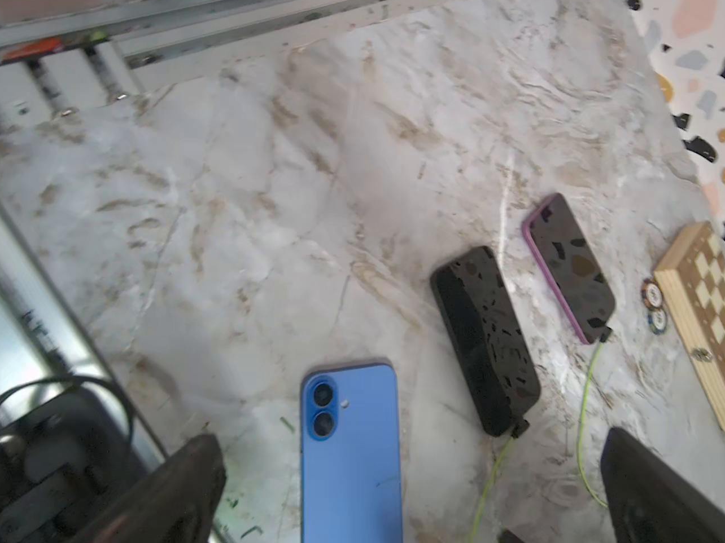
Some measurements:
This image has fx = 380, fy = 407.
The forward offset of the pink-edged phone at (560, 249) from the gripper's fingertips along the tool axis is 28.0 cm.
Pointing the fingers straight at the slim blue-edged smartphone at (353, 517) calls for a shift of 4.0 cm left and 18.8 cm down.
The lateral shift required before the jaws line up with the pink-edged phone at (560, 249) is 15.2 cm right.
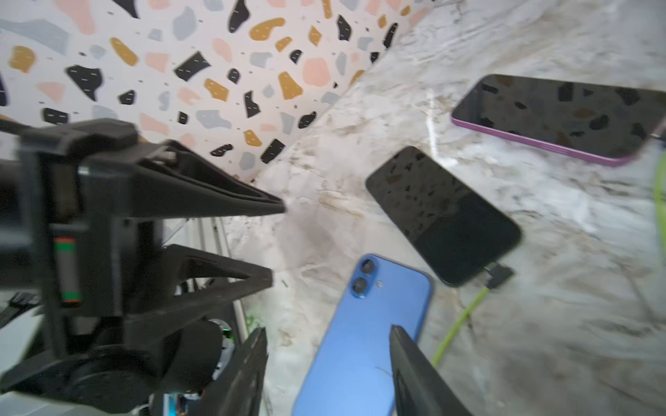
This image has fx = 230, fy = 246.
The forward offset of the blue-edged phone at (348, 384) from the gripper's fingertips along the tool axis is 4.5 cm.
Pointing the fingers straight at the blue-edged phone at (348, 384) calls for a shift of 1.5 cm right and 11.3 cm down.
The lateral shift required before the jaws line up with the purple-edged smartphone at (590, 122) is 21.5 cm right.
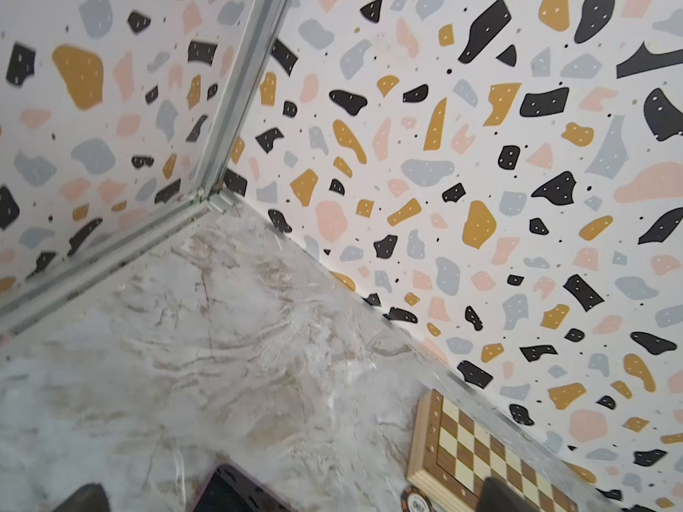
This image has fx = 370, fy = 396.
The forward offset of the chessboard at (455, 454) from the gripper's fingertips along the tool axis is 24.3 cm.
The lateral shift required before the jaws line up with the chessboard at (455, 454) is 19.0 cm right.
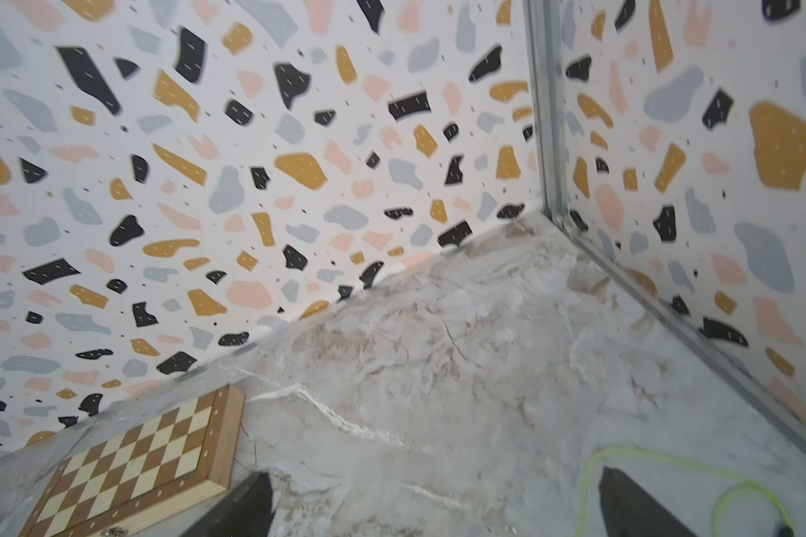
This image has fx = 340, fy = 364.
The forward offset of the chessboard at (159, 468) from the gripper's fingertips along the tool axis is 19.3 cm.
The lateral shift required before the jaws line up with the chessboard at (159, 468) is 31.5 cm left.
